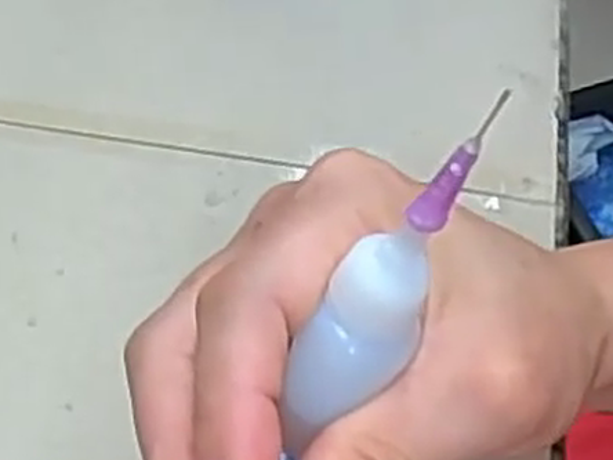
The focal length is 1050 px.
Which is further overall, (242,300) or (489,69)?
(489,69)

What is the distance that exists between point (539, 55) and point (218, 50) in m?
0.113

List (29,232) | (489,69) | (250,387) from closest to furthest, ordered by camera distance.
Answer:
(250,387), (29,232), (489,69)

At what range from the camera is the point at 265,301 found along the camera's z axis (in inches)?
7.86

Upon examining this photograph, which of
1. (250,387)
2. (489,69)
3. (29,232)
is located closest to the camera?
(250,387)

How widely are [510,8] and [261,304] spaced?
23.5 centimetres

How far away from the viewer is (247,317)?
19.8cm

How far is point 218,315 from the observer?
19.8 cm

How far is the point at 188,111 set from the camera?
0.363 meters

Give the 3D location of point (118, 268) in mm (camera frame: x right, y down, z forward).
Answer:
(-61, 13, 334)

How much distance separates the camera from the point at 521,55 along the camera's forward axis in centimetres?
38.4

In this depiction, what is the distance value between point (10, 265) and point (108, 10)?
0.109m

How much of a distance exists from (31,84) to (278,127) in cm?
9.0

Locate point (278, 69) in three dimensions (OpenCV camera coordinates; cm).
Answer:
(-1.0, -5.7, 37.5)

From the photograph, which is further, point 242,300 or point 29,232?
point 29,232

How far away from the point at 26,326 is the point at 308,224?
0.144 meters

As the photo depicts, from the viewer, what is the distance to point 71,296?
32.8 cm

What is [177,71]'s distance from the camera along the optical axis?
37.0cm

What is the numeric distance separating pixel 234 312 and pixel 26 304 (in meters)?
0.148

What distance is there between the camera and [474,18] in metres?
0.393

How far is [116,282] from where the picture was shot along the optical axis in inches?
13.05

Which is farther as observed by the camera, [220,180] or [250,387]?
[220,180]

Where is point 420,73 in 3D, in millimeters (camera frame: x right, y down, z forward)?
(40, -56, 380)
